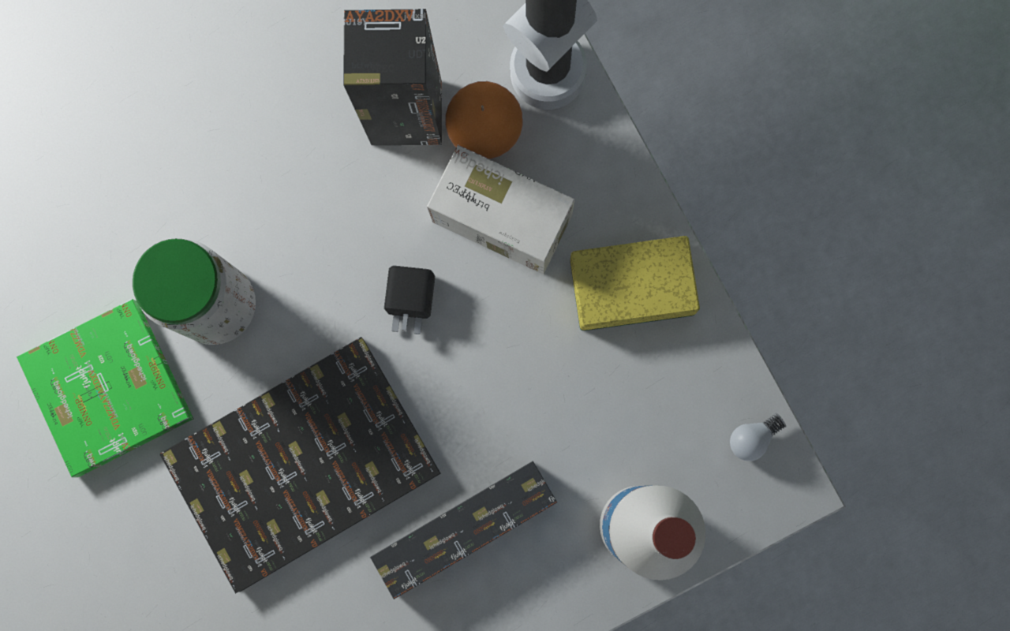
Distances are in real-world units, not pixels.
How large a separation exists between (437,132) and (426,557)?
0.405 m

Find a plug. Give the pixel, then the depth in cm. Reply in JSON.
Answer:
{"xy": [409, 296], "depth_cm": 121.2}

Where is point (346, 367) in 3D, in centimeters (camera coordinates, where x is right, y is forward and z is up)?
(-15.3, 122.0, -5.1)

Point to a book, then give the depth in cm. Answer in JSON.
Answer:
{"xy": [299, 464], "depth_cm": 120.8}

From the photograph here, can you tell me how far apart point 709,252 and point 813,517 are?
756 millimetres

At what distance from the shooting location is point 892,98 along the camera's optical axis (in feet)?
6.347

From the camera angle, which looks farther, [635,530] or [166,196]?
[166,196]

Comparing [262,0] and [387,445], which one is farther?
[262,0]

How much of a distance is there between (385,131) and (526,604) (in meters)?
0.474

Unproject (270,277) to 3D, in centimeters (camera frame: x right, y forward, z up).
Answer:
(-23.3, 125.2, 3.8)

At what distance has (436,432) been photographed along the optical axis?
48.34 inches

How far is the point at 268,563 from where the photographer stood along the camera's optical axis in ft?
3.924

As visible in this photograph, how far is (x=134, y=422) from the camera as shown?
121.4 centimetres

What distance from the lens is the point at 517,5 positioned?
50.59 inches

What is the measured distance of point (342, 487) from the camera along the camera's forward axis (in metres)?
1.204

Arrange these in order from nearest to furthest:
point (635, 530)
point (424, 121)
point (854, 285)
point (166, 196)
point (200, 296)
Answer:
1. point (635, 530)
2. point (200, 296)
3. point (424, 121)
4. point (166, 196)
5. point (854, 285)

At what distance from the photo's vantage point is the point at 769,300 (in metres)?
1.896

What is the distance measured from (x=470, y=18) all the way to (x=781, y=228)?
792 millimetres

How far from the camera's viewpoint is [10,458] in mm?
1233
